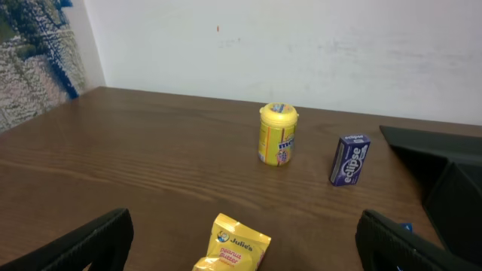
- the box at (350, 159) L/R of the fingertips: right
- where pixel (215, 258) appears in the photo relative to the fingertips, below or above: below
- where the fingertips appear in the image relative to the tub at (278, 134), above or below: below
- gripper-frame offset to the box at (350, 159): right 14.8 centimeters; down 10.5 centimeters; forward 21.6 centimeters
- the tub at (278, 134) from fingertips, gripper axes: right 5.2 centimeters; down 8.5 centimeters; forward 25.4 centimeters
